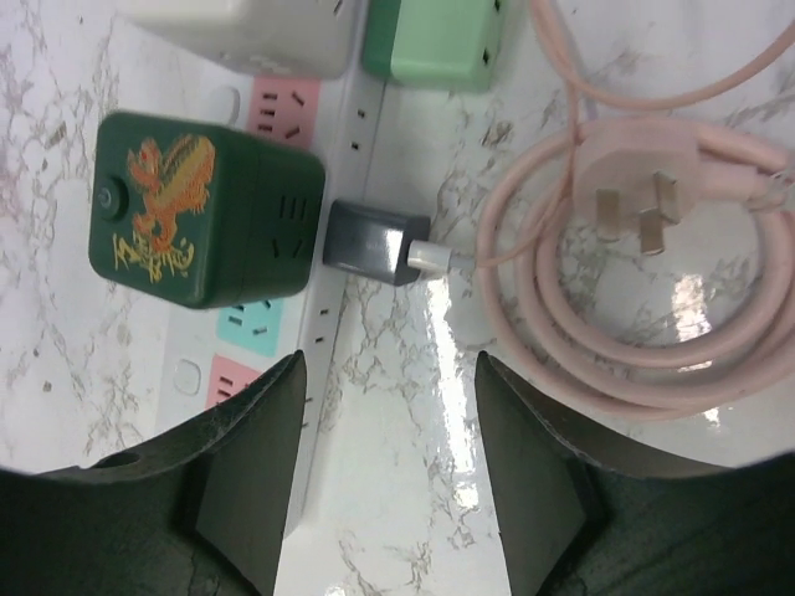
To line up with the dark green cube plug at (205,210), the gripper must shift left.
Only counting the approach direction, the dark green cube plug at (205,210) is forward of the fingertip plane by three centimetres.
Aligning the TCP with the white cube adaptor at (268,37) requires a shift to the left.
